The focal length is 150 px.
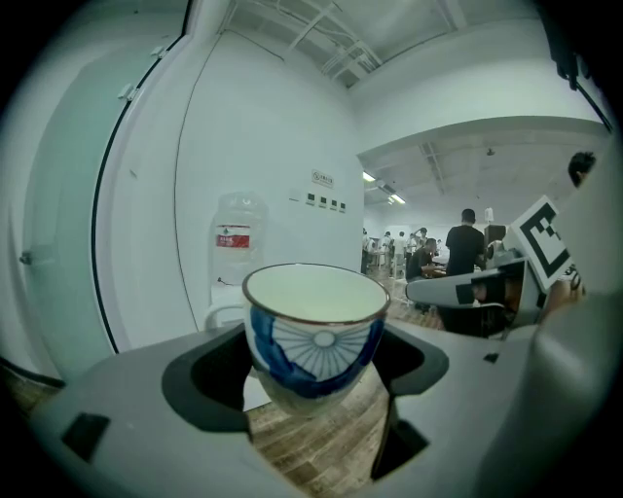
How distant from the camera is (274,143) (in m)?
0.921

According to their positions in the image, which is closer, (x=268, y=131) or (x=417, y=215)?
(x=268, y=131)

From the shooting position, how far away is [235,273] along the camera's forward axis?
25.05 inches

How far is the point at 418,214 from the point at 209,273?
22.418 ft

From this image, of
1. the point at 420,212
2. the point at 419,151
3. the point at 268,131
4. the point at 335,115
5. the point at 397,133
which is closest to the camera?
the point at 268,131

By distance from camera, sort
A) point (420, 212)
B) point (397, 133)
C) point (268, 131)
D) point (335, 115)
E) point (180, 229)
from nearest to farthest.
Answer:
point (180, 229), point (268, 131), point (397, 133), point (335, 115), point (420, 212)

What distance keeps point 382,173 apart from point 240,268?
5365 millimetres

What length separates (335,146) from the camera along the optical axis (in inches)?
51.95

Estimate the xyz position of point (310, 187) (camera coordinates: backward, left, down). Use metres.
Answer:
(-1.158, 0.019, -0.512)

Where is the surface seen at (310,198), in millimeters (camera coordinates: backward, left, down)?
(-1167, 19, -413)

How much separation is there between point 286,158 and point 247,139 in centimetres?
31.1

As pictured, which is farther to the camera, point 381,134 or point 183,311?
point 381,134

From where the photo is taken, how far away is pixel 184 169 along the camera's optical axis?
1.939ft

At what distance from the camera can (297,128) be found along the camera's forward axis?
102.3cm

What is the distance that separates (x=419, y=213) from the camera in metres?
5.185

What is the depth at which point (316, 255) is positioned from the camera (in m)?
1.255

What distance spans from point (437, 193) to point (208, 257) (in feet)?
23.793

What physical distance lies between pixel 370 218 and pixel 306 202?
4.703 metres

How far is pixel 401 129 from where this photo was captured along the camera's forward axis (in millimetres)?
1102

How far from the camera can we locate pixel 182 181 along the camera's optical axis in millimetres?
595

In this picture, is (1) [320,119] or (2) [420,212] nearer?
(1) [320,119]

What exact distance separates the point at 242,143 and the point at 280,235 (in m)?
0.681

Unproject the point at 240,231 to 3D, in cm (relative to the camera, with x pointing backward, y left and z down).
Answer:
(-62.6, 32.4, -7.8)
